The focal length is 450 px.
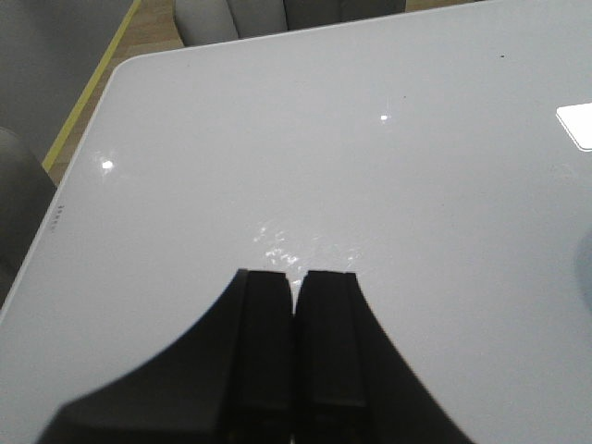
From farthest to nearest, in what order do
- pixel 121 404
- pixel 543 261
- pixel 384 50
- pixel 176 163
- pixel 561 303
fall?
1. pixel 384 50
2. pixel 176 163
3. pixel 543 261
4. pixel 561 303
5. pixel 121 404

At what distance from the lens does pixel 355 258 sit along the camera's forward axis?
456 mm

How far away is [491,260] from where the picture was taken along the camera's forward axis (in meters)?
0.431

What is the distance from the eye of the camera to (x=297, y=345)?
0.301 ft

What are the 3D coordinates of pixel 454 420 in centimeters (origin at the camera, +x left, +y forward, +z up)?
(-11.8, 34.2, -16.4)

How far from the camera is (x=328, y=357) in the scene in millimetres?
81

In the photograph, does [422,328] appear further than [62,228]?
No

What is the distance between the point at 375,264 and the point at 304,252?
7.3cm

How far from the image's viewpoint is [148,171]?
1.990ft

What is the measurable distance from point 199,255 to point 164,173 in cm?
15.9

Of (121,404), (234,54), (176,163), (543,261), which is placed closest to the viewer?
(121,404)

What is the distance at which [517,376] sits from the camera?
0.356 metres

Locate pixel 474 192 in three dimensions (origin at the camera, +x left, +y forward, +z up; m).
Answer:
(-0.191, 0.491, 0.009)

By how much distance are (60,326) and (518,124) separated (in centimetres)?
55.9

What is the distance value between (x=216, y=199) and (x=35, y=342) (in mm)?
235

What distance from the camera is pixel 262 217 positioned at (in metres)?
0.516

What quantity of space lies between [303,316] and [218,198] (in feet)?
1.522

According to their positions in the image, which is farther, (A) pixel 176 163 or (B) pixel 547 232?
(A) pixel 176 163

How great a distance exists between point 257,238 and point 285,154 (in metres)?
0.138

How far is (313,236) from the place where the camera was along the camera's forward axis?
0.485m

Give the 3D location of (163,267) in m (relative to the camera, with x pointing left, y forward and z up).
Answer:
(0.143, 0.488, -0.071)

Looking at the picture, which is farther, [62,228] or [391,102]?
[391,102]

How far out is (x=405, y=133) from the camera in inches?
22.70
